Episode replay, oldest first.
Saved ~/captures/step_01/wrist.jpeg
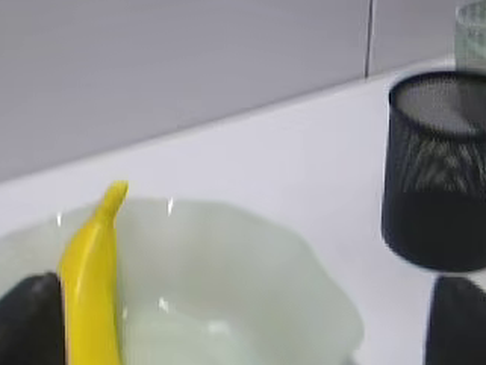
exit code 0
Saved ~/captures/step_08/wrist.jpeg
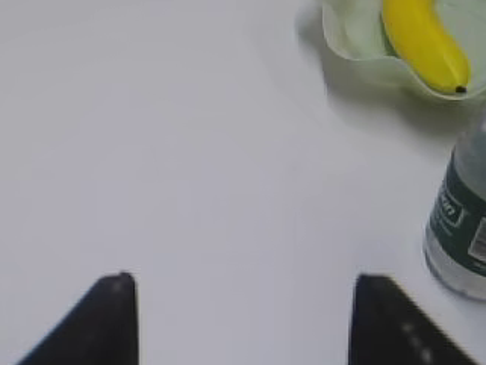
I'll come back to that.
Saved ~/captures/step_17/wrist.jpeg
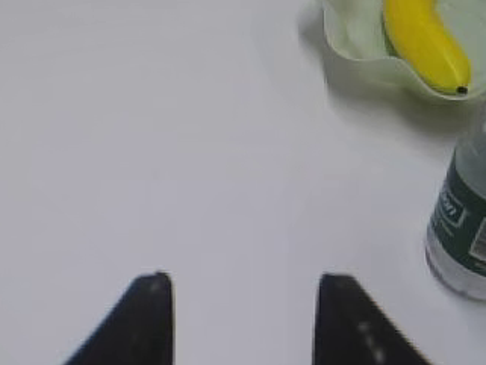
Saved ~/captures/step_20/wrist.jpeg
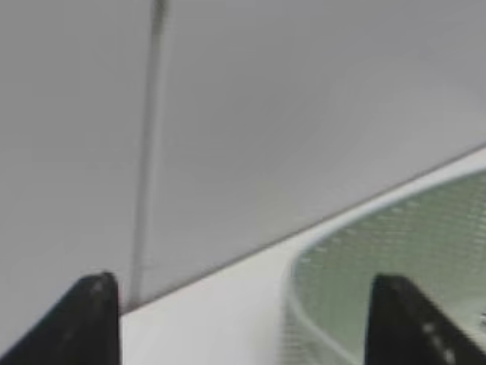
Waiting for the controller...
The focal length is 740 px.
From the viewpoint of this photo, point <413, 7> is 45.2cm away.
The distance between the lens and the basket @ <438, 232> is 42.1cm.
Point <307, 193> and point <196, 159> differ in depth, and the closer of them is point <196, 159>.
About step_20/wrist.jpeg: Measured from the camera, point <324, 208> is 51.5cm away.
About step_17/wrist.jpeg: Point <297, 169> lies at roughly 46.4cm from the camera.
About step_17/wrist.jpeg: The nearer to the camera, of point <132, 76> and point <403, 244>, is point <403, 244>.
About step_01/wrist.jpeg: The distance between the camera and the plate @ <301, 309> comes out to 37.8cm.
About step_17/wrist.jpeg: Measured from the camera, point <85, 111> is 49.2cm away.
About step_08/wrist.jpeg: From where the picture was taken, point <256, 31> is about 54.8cm away.
